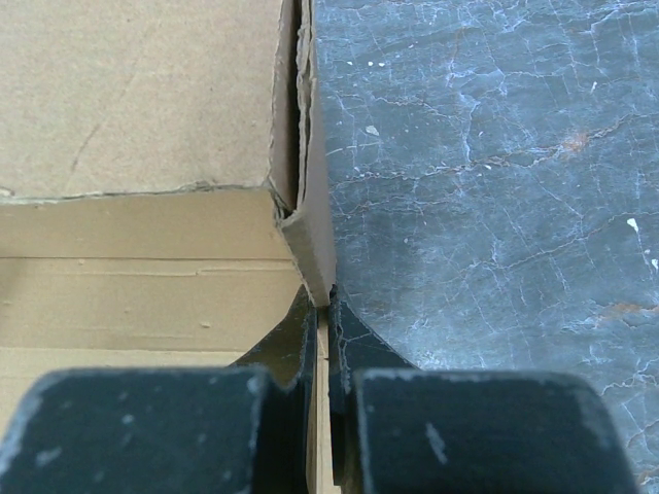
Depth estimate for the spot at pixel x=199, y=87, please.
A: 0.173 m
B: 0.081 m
B
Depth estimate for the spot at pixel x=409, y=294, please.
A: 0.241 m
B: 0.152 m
A
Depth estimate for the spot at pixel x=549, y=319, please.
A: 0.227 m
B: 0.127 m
A
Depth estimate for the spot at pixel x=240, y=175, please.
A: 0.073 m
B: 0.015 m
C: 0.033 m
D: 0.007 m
A
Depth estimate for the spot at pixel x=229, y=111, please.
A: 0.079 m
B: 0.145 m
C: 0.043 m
A
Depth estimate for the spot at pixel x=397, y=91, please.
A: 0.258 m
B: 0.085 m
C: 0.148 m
A
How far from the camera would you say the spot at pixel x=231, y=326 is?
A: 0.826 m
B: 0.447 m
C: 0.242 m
C
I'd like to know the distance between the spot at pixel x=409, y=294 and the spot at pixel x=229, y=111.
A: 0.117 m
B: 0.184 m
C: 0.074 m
B
